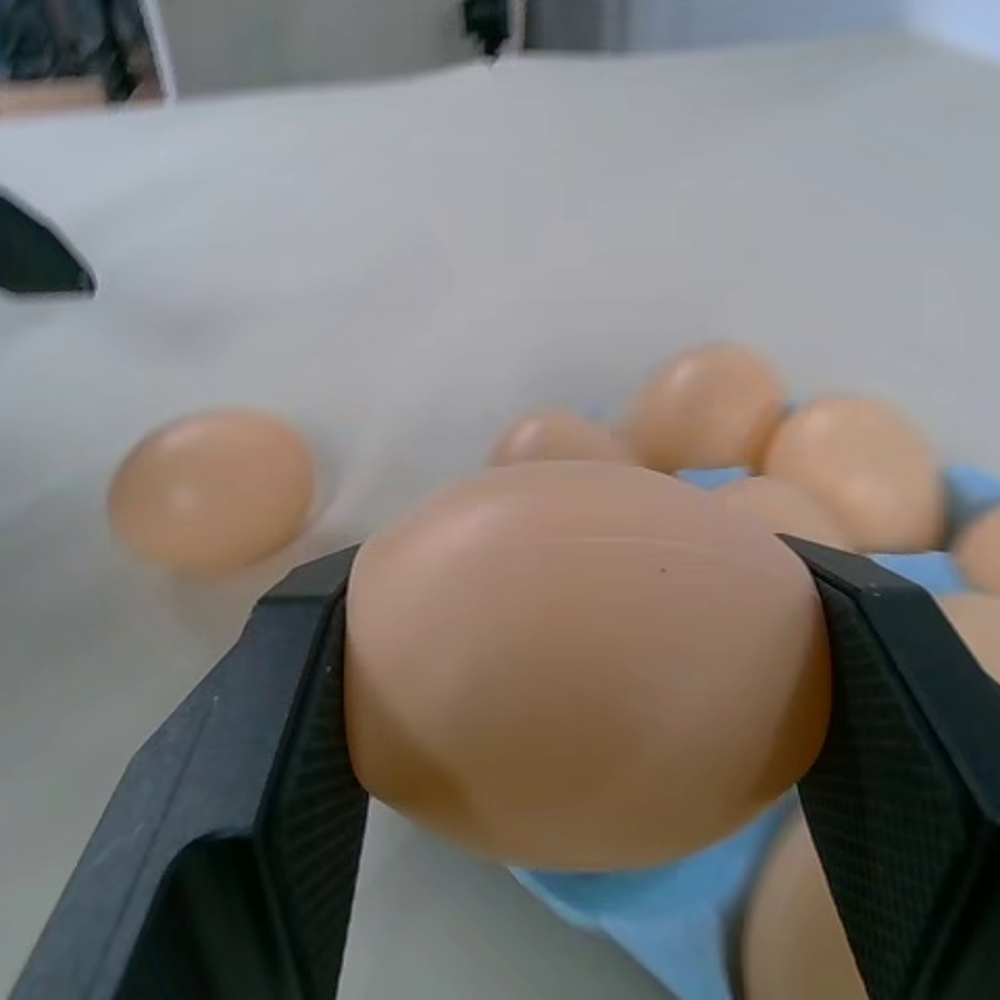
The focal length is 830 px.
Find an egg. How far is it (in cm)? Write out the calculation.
Position in the image: (588, 667)
Edges: (346, 666), (828, 666)
Span in pixels = 828 - 346 = 482 px
Actual span: about 4.5 cm
Distance = focal length * actual span / span in pixels = 830 * 4.5 / 482 = 7.7 cm
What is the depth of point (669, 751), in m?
0.071
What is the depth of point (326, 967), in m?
0.067
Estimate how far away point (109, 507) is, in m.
0.196
